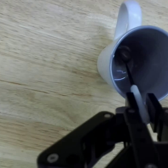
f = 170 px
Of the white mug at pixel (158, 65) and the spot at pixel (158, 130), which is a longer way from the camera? The white mug at pixel (158, 65), by depth.
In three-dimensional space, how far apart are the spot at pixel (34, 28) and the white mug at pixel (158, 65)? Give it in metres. It's about 0.20 m.
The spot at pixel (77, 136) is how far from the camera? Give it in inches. It's 4 in away.
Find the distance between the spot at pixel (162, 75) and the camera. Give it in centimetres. Its depth is about 21 cm.
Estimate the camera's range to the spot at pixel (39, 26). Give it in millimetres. 284 mm, roughly.
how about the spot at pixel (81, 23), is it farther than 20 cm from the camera yes
